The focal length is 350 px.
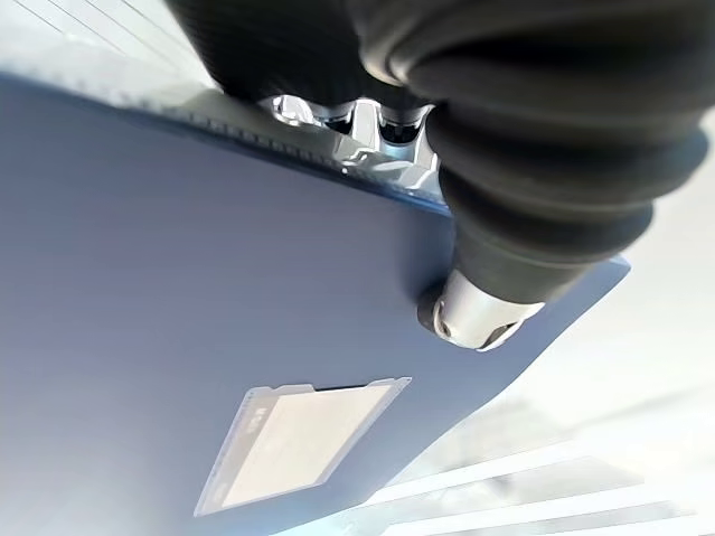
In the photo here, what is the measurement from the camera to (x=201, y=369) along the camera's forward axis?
0.12m

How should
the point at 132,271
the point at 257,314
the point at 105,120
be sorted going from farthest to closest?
the point at 257,314 > the point at 132,271 > the point at 105,120

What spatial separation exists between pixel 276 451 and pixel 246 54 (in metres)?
0.18

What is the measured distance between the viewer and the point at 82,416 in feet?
0.37

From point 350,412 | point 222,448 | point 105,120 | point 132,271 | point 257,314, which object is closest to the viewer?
point 105,120

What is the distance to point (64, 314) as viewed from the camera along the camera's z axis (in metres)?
0.09

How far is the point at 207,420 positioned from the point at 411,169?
0.12 m

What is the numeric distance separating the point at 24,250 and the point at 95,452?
0.10 m

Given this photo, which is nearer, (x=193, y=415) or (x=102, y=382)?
(x=102, y=382)

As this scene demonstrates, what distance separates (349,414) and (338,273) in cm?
10.4

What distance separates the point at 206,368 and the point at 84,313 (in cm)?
4.2

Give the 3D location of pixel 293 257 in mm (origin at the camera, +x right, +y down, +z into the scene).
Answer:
(-18, -3, 102)

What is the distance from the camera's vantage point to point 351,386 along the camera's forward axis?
16.5 centimetres

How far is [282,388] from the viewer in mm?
145

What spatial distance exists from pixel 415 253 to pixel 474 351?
0.295ft

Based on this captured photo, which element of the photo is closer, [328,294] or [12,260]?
[12,260]

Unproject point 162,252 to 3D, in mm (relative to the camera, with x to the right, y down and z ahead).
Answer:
(-46, -4, 85)

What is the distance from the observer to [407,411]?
20.4 cm

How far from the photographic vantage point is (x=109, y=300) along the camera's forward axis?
8.9 cm

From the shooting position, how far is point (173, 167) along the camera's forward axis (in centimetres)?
7.3

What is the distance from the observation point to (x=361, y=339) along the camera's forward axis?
0.467ft

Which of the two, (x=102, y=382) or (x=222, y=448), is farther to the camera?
(x=222, y=448)

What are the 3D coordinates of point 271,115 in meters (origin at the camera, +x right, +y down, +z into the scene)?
(-0.020, -0.036, 0.085)
